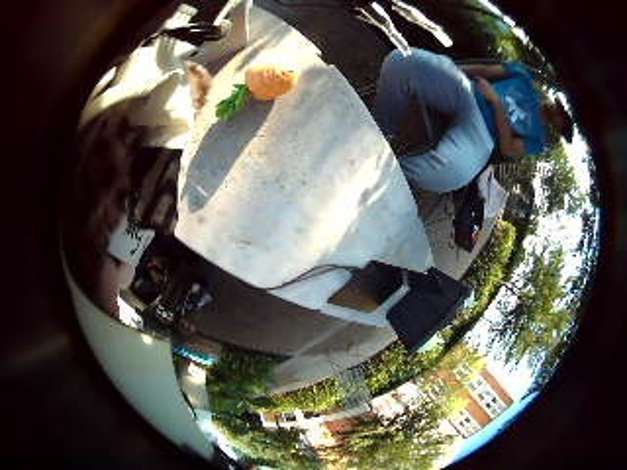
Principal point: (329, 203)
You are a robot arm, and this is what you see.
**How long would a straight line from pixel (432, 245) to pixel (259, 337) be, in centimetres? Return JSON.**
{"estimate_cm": 236.8}

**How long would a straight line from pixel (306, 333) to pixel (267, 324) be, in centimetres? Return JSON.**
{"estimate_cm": 55.3}

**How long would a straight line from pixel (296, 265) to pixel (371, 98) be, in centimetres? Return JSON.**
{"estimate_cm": 106.1}

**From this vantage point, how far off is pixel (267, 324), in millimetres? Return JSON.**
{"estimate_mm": 1197}

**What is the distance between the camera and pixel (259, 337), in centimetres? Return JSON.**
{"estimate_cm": 125.5}

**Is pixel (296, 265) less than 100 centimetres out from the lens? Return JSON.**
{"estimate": true}

